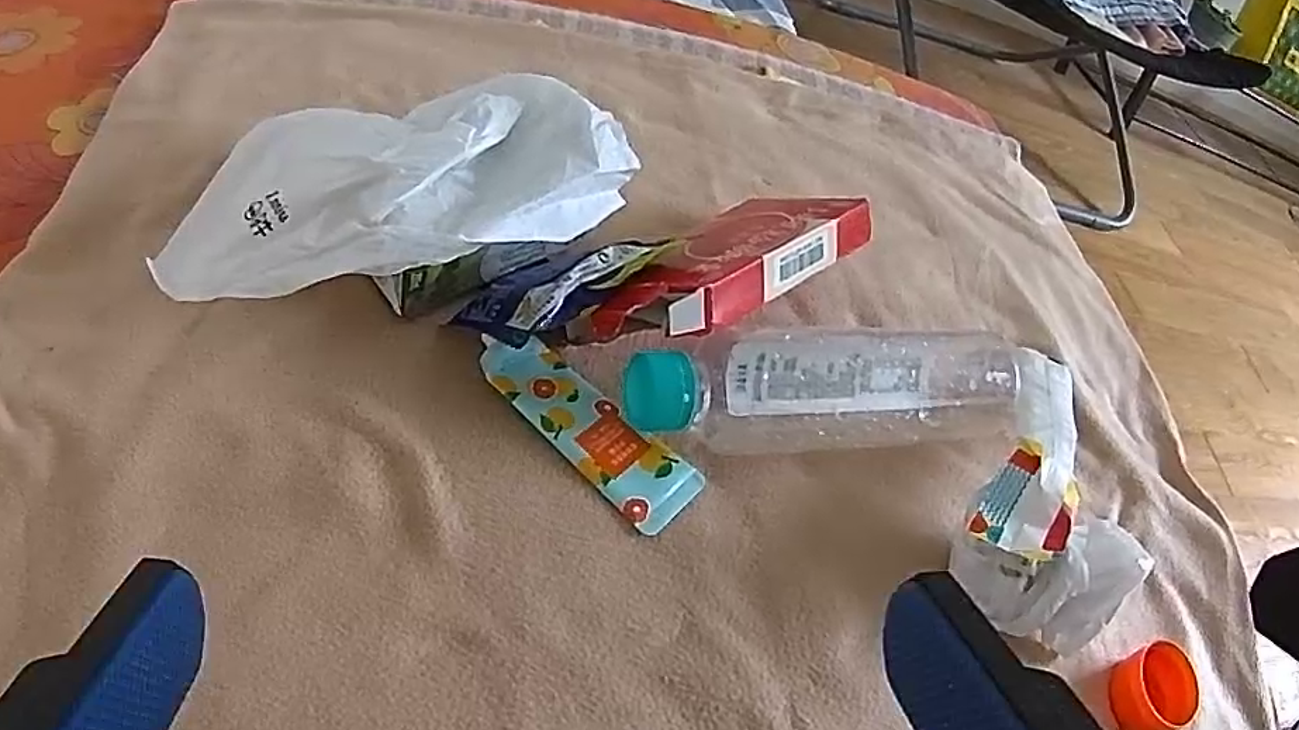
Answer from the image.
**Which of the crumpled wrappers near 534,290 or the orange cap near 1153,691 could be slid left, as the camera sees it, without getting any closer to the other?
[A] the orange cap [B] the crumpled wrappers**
B

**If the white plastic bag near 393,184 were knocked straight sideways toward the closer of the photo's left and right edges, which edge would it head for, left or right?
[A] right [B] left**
B

